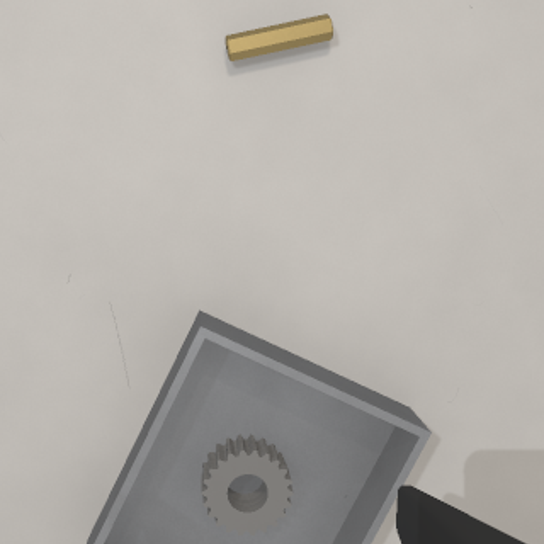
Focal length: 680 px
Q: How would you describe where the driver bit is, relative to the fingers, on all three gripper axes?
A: Right: 29 mm; up: 120 mm; forward: 73 mm.
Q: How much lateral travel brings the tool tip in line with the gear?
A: Right: 19 mm.
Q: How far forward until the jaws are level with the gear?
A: 68 mm.
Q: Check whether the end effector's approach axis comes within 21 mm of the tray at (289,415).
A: No.
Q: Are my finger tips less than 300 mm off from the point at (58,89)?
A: Yes.
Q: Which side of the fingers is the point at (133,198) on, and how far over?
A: Left: 20 mm.
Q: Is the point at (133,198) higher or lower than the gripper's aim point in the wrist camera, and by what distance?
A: Up: 69 mm.
